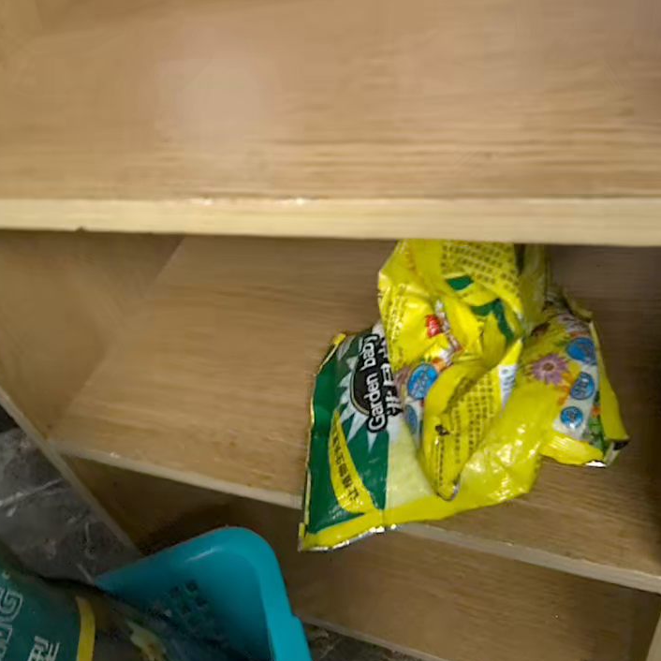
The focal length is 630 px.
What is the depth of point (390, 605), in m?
0.39
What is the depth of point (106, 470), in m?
0.39
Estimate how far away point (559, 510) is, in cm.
24.6
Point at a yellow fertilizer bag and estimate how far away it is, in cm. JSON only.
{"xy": [469, 389], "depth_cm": 22.0}
